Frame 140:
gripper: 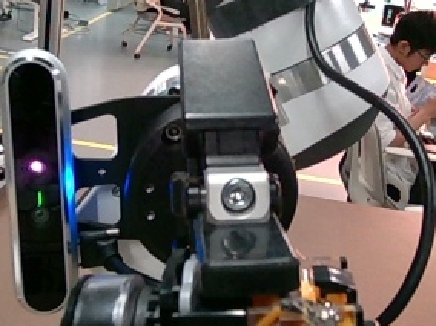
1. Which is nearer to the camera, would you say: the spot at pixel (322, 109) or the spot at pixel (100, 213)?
The spot at pixel (100, 213)
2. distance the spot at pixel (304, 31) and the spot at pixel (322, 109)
0.053 m
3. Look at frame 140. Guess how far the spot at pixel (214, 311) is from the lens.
0.137 m
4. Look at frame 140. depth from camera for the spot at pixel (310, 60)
0.383 m
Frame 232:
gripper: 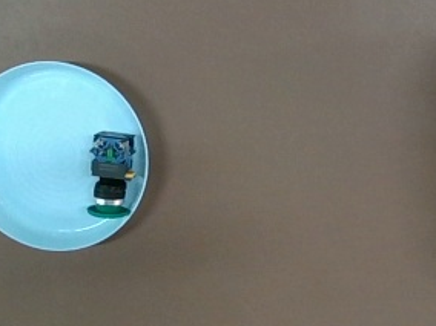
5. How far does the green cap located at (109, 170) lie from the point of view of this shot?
0.561 m
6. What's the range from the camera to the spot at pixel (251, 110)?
0.561 m
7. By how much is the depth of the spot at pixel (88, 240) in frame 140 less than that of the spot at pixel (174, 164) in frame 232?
0.267 m
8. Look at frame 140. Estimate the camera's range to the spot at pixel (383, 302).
1.071 m
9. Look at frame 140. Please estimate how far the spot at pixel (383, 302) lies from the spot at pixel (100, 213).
0.858 m
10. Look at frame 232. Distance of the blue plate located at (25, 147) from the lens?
0.594 m
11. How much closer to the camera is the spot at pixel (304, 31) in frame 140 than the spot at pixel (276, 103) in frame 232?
0.177 m
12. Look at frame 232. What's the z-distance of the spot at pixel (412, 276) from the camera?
0.574 m
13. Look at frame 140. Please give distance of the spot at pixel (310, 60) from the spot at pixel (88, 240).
0.180 m
